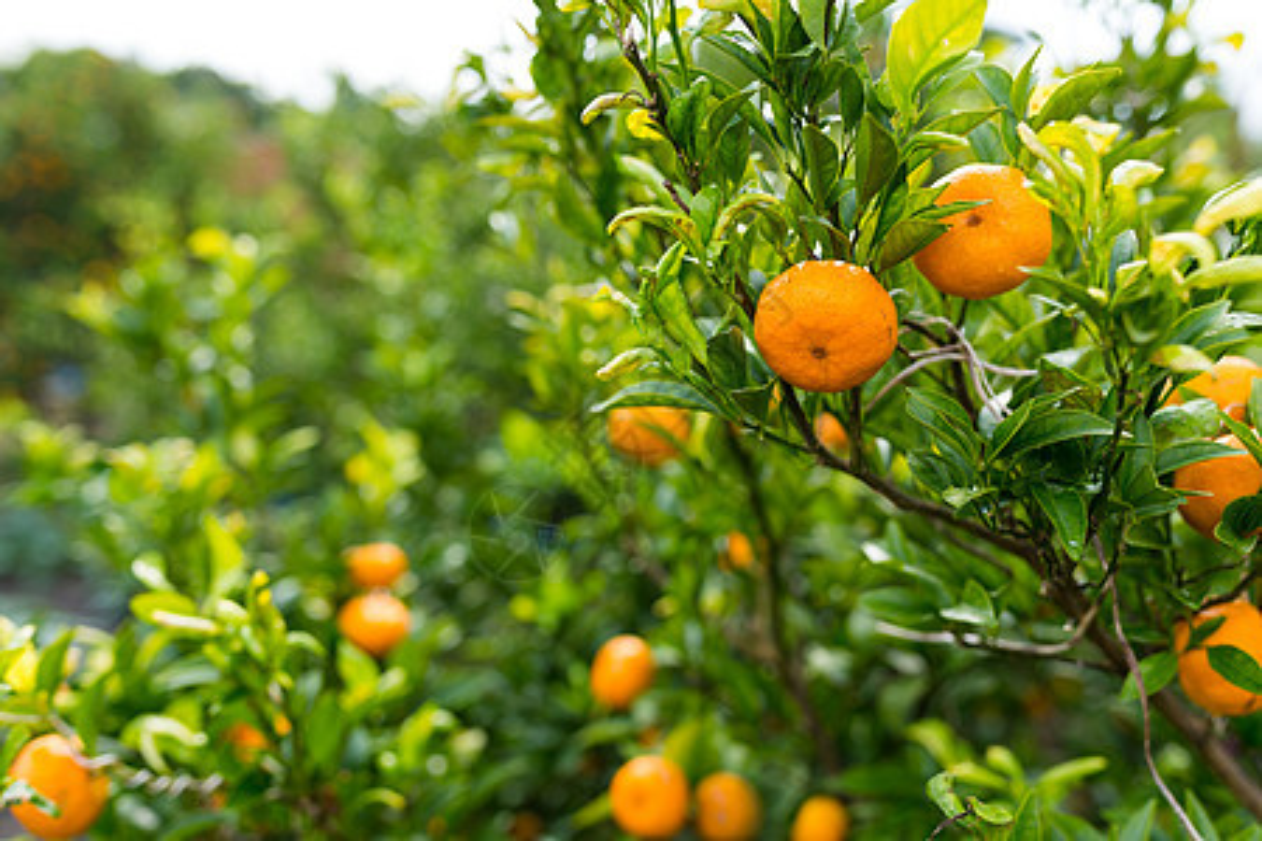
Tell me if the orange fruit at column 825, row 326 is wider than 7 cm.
No.
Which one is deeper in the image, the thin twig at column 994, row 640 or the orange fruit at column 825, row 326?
thin twig
